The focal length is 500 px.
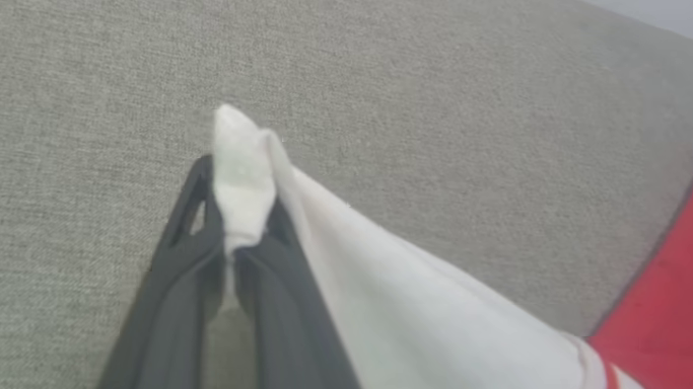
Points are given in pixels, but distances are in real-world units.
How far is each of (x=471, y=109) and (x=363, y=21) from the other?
0.250ft

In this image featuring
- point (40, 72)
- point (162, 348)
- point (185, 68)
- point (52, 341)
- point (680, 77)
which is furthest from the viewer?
point (680, 77)

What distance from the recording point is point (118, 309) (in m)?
0.142

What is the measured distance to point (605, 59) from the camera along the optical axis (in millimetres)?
390

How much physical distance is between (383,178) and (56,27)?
0.152m

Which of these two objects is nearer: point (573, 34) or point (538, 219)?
point (538, 219)

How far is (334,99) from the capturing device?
0.231m

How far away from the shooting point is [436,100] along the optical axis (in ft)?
0.872

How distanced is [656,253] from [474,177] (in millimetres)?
97

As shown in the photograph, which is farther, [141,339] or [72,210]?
[72,210]

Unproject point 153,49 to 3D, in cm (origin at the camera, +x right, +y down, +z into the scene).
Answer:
(-8.2, -6.3, 20.0)

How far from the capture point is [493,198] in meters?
0.243

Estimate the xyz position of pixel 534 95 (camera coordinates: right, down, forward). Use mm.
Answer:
(107, -59, 309)

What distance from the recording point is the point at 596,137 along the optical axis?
31.1 centimetres

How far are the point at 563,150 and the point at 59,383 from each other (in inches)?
10.22

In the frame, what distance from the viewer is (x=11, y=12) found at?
17.8cm

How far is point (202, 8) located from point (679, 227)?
26.4 centimetres

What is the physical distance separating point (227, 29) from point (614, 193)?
215mm

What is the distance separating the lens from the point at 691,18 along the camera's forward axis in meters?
0.770

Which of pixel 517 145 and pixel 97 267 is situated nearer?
pixel 97 267

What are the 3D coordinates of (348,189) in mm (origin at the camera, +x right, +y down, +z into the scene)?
(0, -2, 206)

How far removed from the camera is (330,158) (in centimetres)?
21.1

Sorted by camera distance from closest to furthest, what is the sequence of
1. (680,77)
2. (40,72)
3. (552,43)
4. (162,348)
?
(162,348) < (40,72) < (552,43) < (680,77)
